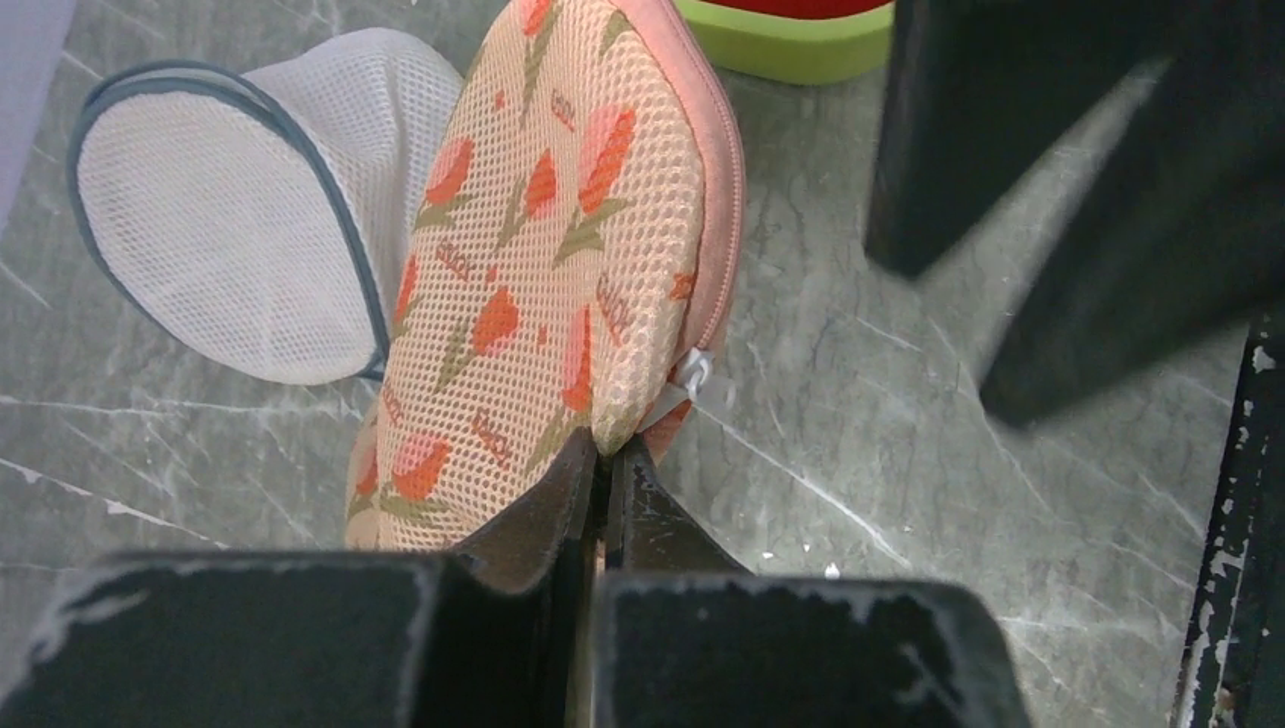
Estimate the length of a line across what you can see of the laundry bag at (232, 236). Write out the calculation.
Actual span ≈ 15.7 cm
Endpoints: (201, 352), (279, 64)
Span in pixels = √((279 - 201)² + (352 - 64)²) = 298 px
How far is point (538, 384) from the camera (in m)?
0.177
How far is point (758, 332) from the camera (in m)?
0.309
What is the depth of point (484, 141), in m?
0.212
